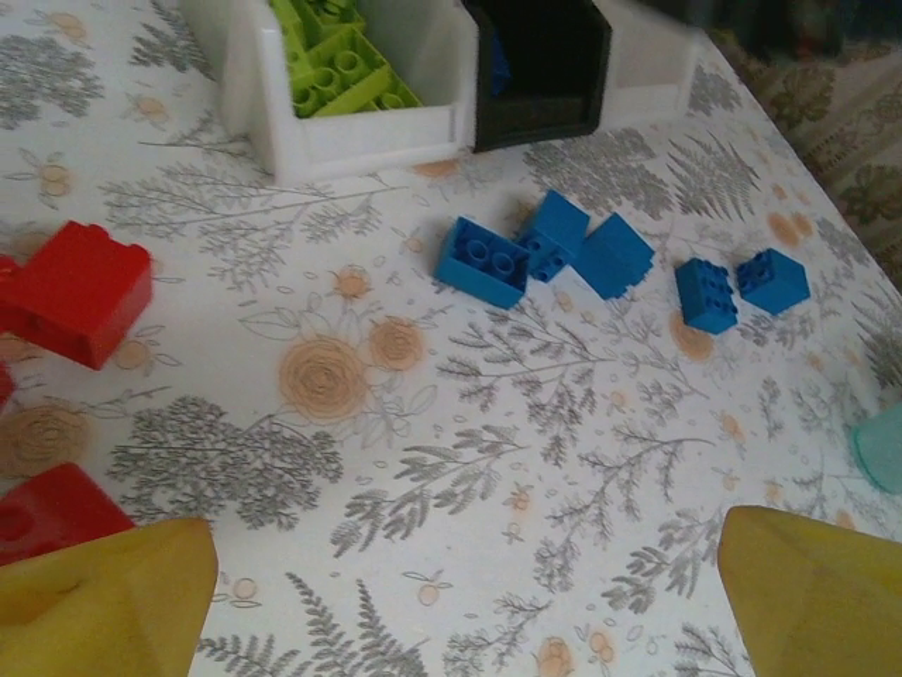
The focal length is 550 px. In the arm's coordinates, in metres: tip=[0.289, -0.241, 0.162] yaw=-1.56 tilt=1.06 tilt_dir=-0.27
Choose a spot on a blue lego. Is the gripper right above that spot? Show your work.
Blue lego: pixel (481, 264)
Where the gripper would land: (298, 611)
Error right in the image ~ 0.070 m
Error up in the image ~ 0.170 m
Image right, in the arm's axes = (cos(yaw), sin(yaw)) = (cos(-1.56), sin(-1.56)) = (0.011, -1.000)
Image up, in the arm's axes = (-sin(yaw), cos(yaw)) = (1.000, 0.011)
Move = error right * image right + error up * image up = 0.070 * (0.011, -1.000) + 0.170 * (1.000, 0.011) = (0.171, -0.068) m
Target = tip + move = (0.289, -0.241) + (0.171, -0.068) = (0.460, -0.309) m
Distance to move = sqrt(0.171**2 + (-0.068)**2) = 0.184 m
Lined up (within 0.02 m)? 0.184 >= 0.02, so no
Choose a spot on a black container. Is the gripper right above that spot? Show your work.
Black container: pixel (555, 41)
Where the gripper would land: (298, 611)
Error right in the image ~ 0.116 m
Error up in the image ~ 0.357 m
Image right, in the arm's axes = (cos(yaw), sin(yaw)) = (cos(-1.56), sin(-1.56)) = (0.011, -1.000)
Image up, in the arm's axes = (-sin(yaw), cos(yaw)) = (1.000, 0.011)
Move = error right * image right + error up * image up = 0.116 * (0.011, -1.000) + 0.357 * (1.000, 0.011) = (0.358, -0.112) m
Target = tip + move = (0.289, -0.241) + (0.358, -0.112) = (0.647, -0.353) m
Distance to move = sqrt(0.358**2 + (-0.112)**2) = 0.375 m
Lined up (within 0.02 m)? 0.375 >= 0.02, so no
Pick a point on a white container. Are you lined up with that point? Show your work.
White container: pixel (424, 35)
Where the gripper would land: (298, 611)
Error right in the image ~ 0.017 m
Error up in the image ~ 0.286 m
Image right, in the arm's axes = (cos(yaw), sin(yaw)) = (cos(-1.56), sin(-1.56)) = (0.011, -1.000)
Image up, in the arm's axes = (-sin(yaw), cos(yaw)) = (1.000, 0.011)
Move = error right * image right + error up * image up = 0.017 * (0.011, -1.000) + 0.286 * (1.000, 0.011) = (0.286, -0.014) m
Target = tip + move = (0.289, -0.241) + (0.286, -0.014) = (0.575, -0.255) m
Distance to move = sqrt(0.286**2 + (-0.014)**2) = 0.286 m
Lined up (within 0.02 m)? 0.286 >= 0.02, so no
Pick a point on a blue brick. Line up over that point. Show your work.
Blue brick: pixel (702, 282)
Where the gripper would land: (298, 611)
Error right in the image ~ 0.244 m
Error up in the image ~ 0.210 m
Image right, in the arm's axes = (cos(yaw), sin(yaw)) = (cos(-1.56), sin(-1.56)) = (0.011, -1.000)
Image up, in the arm's axes = (-sin(yaw), cos(yaw)) = (1.000, 0.011)
Move = error right * image right + error up * image up = 0.244 * (0.011, -1.000) + 0.210 * (1.000, 0.011) = (0.213, -0.242) m
Target = tip + move = (0.289, -0.241) + (0.213, -0.242) = (0.502, -0.483) m
Distance to move = sqrt(0.213**2 + (-0.242)**2) = 0.322 m
Lined up before moving (within 0.02 m)? 0.322 >= 0.02, so no
